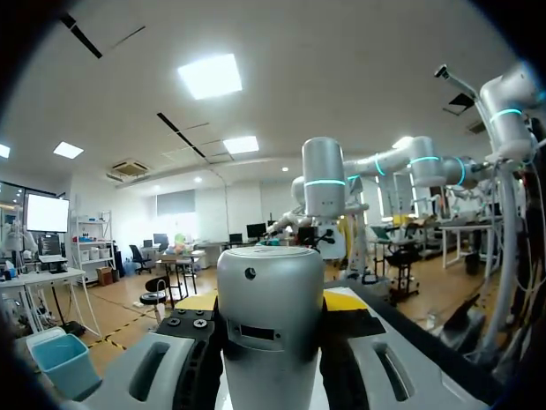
In camera coordinates, point (140, 152) has a depth of 9.0 feet.
The real-world distance between point (162, 215) and point (150, 258) is approximately 4.4 feet.
From the lens, point (274, 116) is about 8.5 feet away.
The depth at point (362, 73) is 5.2 feet.
Along the camera's viewing axis, point (417, 287) is 5.9 feet out.
The depth of point (150, 258) is 14.1 feet.
The distance of point (274, 116) from point (362, 73) is about 4.7 feet.
